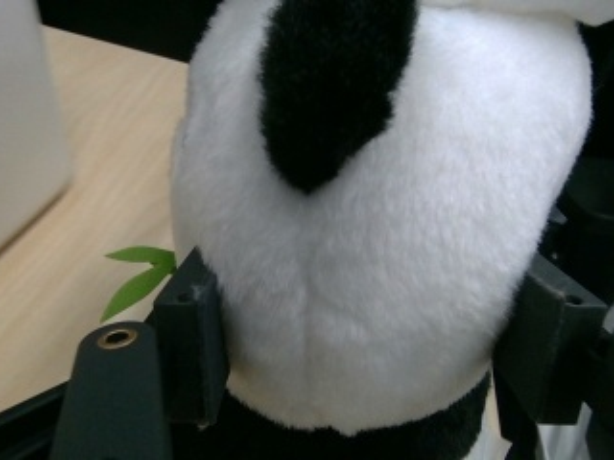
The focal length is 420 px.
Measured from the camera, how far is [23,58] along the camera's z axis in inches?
9.26

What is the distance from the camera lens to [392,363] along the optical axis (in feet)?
0.252

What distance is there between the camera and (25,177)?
263 millimetres

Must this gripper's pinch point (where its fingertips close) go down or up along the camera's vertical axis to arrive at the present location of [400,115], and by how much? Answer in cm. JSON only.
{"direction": "up", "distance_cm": 2.6}

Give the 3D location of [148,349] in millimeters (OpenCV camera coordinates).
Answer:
(-25, 19, 65)

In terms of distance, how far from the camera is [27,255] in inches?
10.60

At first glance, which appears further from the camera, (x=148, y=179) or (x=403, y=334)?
(x=148, y=179)

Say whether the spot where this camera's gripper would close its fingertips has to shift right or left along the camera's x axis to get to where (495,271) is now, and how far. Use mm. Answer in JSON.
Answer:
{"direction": "right", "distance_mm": 20}

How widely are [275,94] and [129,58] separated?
481 millimetres

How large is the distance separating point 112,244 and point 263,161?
24.6 centimetres

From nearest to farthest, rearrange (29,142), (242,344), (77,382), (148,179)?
1. (77,382)
2. (242,344)
3. (29,142)
4. (148,179)

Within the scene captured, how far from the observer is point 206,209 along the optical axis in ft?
0.270

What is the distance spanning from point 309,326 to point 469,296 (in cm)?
2.9

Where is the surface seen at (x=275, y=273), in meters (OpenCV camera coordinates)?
(-0.006, 0.008, 0.078)

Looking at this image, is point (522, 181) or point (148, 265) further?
point (148, 265)

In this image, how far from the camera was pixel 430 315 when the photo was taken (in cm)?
7.4

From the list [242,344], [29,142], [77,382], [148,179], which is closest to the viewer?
[77,382]

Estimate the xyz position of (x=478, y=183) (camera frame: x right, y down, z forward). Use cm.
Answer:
(2.9, -0.8, 7.0)

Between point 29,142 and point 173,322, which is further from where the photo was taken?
point 29,142

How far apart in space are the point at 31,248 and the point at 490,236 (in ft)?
0.958

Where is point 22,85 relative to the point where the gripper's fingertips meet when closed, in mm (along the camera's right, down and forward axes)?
(-176, -89, 127)

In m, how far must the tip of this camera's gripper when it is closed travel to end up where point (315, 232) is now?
0.040

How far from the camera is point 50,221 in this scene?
0.292 meters

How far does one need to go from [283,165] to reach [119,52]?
49.7 centimetres

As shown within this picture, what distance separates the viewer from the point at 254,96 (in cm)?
7.8

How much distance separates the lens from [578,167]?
0.378 metres
